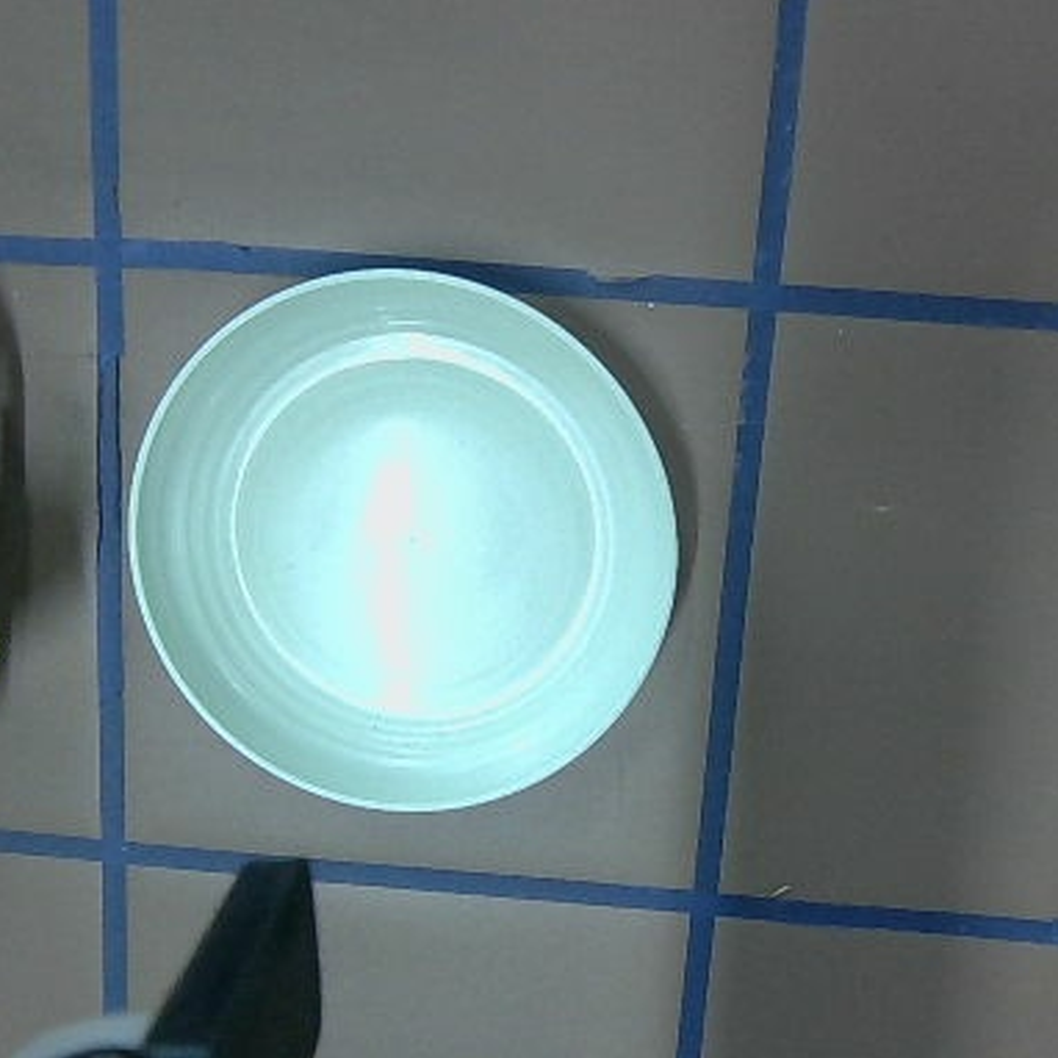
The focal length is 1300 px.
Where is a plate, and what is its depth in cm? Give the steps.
Location: (405, 544)
Edge pixels: (131, 540), (677, 540)
Size in pixels = 677 - 131 = 546 px
True size ~ 19.8 cm
Depth = focal length * true size / size in pixels = 1300 * 19.8 / 546 = 47.1 cm
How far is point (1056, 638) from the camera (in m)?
0.48
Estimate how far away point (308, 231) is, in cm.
46.8
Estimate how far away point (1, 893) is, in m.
0.53
